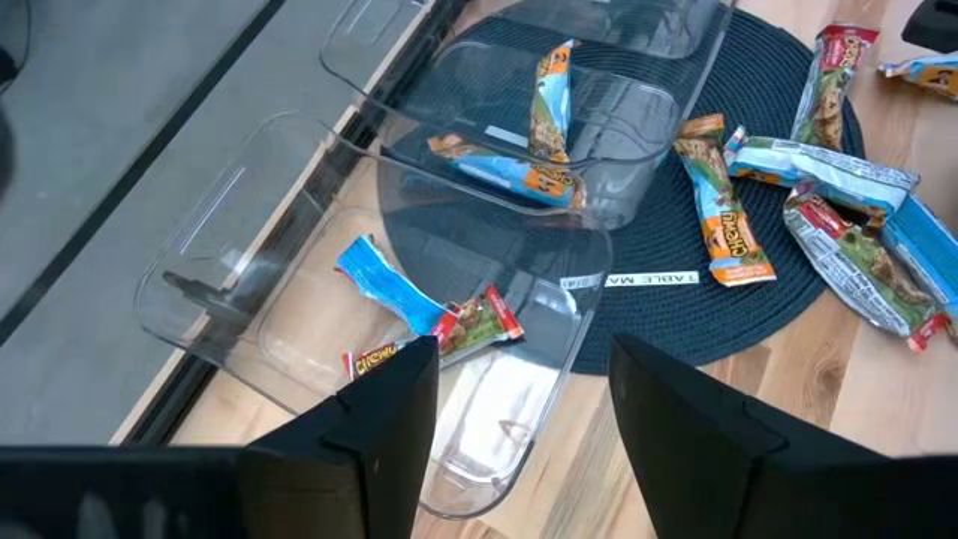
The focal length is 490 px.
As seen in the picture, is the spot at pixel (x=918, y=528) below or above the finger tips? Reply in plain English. The spot at pixel (x=918, y=528) appears below the finger tips in the picture.
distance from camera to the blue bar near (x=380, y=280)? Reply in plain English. That's 352 millimetres.
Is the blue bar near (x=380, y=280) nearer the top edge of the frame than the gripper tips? Yes.
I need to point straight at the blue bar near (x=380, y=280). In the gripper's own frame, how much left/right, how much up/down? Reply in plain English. It's 84 millimetres left and 69 millimetres down.
